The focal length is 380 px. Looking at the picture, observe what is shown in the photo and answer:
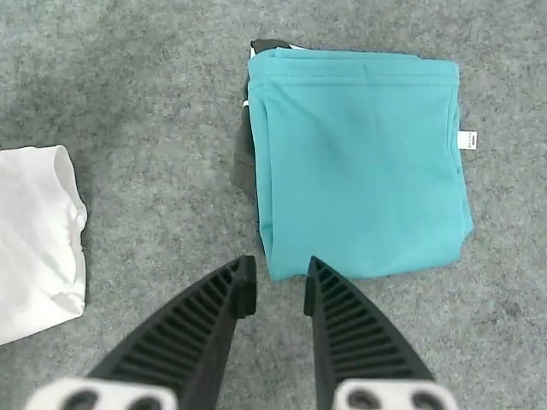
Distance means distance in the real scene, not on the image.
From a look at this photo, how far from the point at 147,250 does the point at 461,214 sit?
234mm

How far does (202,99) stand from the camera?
0.313 meters

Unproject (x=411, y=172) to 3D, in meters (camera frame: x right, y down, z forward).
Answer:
(0.094, -0.024, 0.280)

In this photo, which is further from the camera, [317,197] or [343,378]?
[317,197]

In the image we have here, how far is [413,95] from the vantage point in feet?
0.933

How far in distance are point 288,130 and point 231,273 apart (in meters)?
0.173

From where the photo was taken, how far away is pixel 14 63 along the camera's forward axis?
0.302 metres

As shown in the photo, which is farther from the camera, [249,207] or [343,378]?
[249,207]

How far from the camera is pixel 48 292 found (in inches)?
11.22

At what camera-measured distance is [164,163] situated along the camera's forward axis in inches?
11.97

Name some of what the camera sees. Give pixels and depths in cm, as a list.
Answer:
- teal shirt [359, 163]: 27.9 cm
- white shirt [34, 240]: 28.8 cm
- dark garment [244, 163]: 29.5 cm

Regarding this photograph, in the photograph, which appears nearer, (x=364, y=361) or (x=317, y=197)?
(x=364, y=361)

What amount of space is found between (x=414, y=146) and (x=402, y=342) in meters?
0.217

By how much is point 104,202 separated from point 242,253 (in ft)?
0.368

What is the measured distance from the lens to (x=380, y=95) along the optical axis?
0.930 ft

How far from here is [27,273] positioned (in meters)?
0.285

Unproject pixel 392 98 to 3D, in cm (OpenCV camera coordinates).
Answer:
(8.2, -7.8, 28.4)

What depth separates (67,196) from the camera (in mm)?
294
